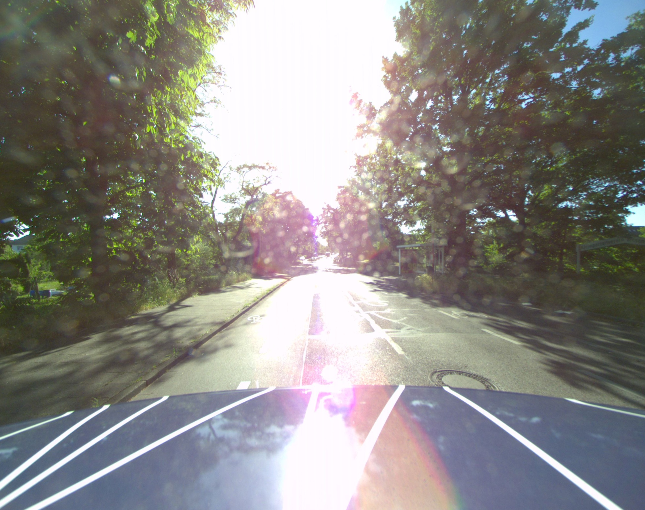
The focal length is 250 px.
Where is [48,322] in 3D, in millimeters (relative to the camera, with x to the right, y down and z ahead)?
(-5796, 1420, 5168)

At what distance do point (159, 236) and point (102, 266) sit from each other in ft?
7.42

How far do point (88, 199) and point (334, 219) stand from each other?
127 feet

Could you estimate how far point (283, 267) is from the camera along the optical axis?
116 ft

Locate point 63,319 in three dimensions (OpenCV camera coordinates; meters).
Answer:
(-5.79, 1.43, 5.47)

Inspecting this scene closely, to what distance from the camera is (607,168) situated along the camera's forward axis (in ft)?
24.5

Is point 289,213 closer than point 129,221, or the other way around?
point 129,221

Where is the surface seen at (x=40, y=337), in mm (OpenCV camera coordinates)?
(-5213, 1527, 4515)

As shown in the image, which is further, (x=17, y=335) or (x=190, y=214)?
(x=190, y=214)

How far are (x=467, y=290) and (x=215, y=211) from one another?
1695 cm

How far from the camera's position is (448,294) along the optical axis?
10.6m

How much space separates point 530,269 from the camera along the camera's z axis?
67.7 feet

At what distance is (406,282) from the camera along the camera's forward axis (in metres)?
16.8

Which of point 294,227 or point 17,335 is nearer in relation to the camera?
point 17,335

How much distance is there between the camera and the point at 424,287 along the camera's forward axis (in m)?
12.1

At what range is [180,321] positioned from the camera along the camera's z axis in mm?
6495

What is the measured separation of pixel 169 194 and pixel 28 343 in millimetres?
4081

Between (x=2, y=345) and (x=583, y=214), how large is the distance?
62.6 feet

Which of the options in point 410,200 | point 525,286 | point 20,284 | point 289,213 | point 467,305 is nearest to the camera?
point 20,284

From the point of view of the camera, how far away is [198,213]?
985 centimetres

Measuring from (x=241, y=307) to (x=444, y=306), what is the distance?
23.7ft

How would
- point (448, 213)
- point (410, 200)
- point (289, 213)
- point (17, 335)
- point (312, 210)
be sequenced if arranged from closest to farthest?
point (17, 335)
point (448, 213)
point (410, 200)
point (289, 213)
point (312, 210)

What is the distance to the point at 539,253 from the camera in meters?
18.8
